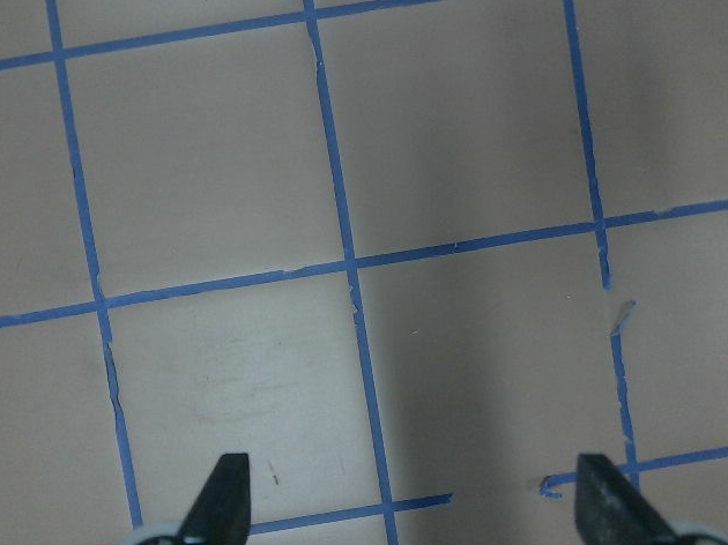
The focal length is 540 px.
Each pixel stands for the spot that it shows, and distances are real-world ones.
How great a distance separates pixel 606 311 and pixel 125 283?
0.457 meters

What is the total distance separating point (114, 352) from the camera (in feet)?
1.667

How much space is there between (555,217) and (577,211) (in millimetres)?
22

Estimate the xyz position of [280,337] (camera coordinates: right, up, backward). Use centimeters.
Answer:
(-8.0, -6.2, -50.9)

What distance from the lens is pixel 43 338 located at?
19.95 inches

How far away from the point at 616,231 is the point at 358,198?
9.73 inches

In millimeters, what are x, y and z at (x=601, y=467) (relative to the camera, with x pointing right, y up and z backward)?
(60, -49, -134)

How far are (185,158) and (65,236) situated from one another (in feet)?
0.441

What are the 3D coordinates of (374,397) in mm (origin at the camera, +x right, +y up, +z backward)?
(11, -120, -512)

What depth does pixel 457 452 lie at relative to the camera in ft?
1.684

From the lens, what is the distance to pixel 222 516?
11.9 centimetres

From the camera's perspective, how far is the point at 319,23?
50.2 cm

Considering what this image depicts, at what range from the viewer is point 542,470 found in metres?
0.514

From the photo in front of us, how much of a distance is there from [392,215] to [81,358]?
32.4 centimetres

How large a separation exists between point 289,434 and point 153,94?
34.6 cm

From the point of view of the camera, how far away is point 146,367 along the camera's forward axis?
1.669ft

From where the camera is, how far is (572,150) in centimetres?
50.6

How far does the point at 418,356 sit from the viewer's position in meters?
0.511
